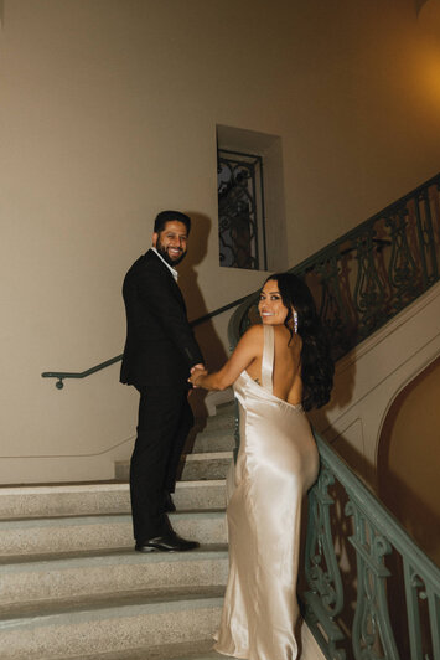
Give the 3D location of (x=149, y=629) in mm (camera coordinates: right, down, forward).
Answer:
(-309, 1309, 2562)

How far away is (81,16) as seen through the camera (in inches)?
204

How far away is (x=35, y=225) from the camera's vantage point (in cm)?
467

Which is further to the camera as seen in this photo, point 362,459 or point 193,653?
point 362,459

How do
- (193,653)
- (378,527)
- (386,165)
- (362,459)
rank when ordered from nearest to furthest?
(378,527) → (193,653) → (362,459) → (386,165)

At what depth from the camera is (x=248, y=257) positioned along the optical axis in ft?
19.8

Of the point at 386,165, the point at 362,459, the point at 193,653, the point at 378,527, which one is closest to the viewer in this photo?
the point at 378,527

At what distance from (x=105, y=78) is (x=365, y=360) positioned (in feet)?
11.0

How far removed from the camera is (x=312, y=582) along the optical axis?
250 cm

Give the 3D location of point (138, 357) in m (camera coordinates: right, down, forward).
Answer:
(-0.44, 0.15, 3.12)

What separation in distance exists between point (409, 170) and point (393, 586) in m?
4.32

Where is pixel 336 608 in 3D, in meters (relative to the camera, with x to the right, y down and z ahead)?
(0.46, 1.11, 2.32)

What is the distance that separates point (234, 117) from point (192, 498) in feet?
12.7

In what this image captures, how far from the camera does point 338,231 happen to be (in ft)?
19.6

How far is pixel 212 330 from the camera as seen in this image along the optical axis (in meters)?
5.23

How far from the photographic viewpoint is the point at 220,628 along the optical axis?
251cm

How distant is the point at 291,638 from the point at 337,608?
23 centimetres

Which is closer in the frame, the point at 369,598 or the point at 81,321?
the point at 369,598

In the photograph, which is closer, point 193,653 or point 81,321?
point 193,653

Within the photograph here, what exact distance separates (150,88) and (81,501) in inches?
149

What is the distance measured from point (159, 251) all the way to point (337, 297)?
1.72 meters

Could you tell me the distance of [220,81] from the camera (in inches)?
225

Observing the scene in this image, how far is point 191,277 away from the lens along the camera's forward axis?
525 cm
